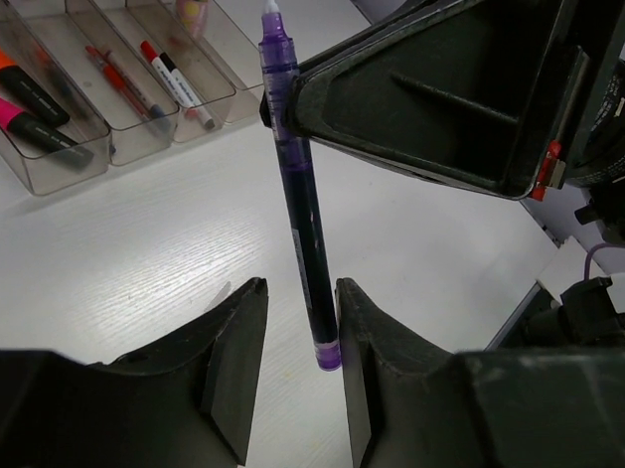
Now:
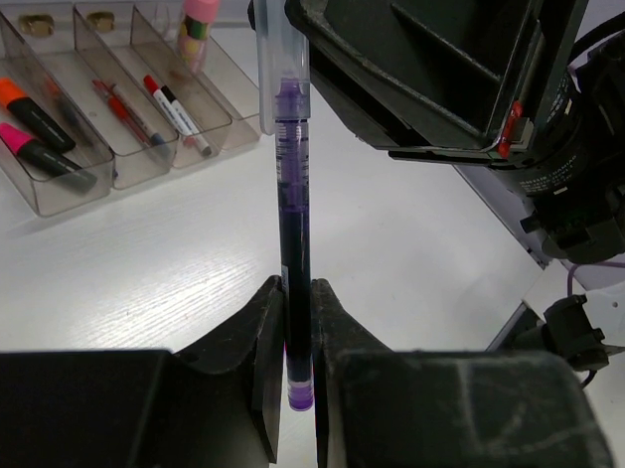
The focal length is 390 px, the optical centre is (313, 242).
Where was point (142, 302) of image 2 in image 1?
[144, 285]
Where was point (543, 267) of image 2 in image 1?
[558, 245]
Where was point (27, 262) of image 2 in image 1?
[22, 245]
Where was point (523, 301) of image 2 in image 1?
[537, 281]
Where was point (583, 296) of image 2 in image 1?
[608, 279]
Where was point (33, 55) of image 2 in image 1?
[18, 18]
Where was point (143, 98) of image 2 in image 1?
[140, 67]
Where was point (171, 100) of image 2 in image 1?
[170, 69]
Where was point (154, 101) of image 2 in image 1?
[152, 70]
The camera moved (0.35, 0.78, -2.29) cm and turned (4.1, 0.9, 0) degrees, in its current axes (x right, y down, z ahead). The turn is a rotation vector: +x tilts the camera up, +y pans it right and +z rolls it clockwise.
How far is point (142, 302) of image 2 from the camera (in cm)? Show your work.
Same point in image 1: (144, 285)
Lens distortion: small
Without the rotation = (144, 285) rotated by (-4.1, -0.9, 0) degrees = (135, 314)
Parallax in y = 314 − 302 = 12 px
Pixels from centre = 314 − 242 = 72 px
Depth = (focal length × move down − pixels from centre × move ahead) ÷ parallax = (390 × 0.78 − 72 × (-2.29)) ÷ 12 = (304.2 − (-164.88)) ÷ 12 = 469.08 ÷ 12 = 39.1 cm
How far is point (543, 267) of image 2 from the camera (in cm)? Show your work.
Same point in image 1: (558, 245)
Lens distortion: small
Without the rotation = (558, 245) rotated by (-4.1, -0.9, 0) degrees = (550, 273)
Parallax in x = 550 − 543 = 7 px, too small to triangulate
Depth by eye ≈ 78.8 cm
